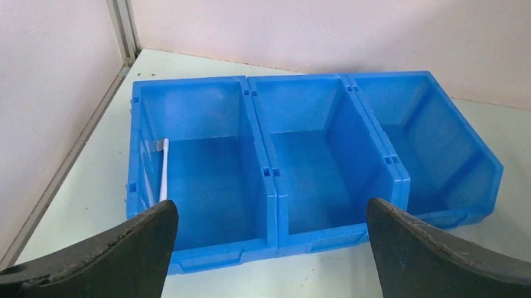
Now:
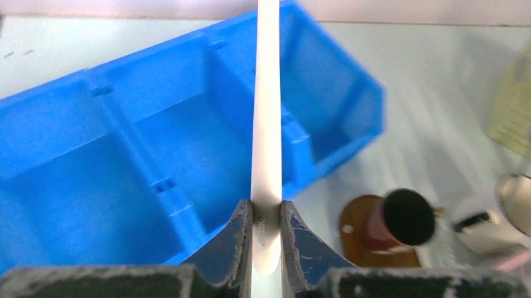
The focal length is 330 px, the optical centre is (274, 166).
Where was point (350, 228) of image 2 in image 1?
hidden
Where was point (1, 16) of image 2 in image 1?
[139, 50]
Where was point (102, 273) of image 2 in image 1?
on the gripper
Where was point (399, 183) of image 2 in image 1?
hidden
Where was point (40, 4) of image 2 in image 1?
[171, 41]
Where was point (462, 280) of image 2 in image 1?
on the gripper
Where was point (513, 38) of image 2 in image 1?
out of view
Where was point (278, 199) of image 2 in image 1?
moved
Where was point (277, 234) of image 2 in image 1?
moved
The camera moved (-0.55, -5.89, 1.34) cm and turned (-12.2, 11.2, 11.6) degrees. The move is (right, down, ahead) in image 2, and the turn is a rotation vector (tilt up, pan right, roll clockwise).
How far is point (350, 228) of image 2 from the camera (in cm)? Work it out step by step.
Same point in image 1: hidden, so can't triangulate
Estimated depth ≈ 43.1 cm
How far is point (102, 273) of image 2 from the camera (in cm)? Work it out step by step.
Same point in image 1: it moves with the camera, so can't triangulate
Estimated depth ≈ 3.4 cm
